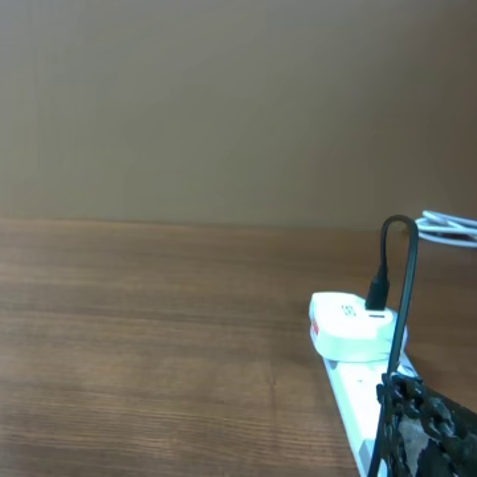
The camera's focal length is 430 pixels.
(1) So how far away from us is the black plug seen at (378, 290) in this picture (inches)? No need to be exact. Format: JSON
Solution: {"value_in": 14}
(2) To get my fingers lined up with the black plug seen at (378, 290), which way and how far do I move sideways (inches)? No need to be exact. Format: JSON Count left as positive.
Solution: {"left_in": -6}
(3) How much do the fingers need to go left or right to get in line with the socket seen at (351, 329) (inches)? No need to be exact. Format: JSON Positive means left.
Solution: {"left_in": -5}
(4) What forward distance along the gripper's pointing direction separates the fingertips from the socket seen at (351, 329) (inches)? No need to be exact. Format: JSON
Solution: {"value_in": 8}
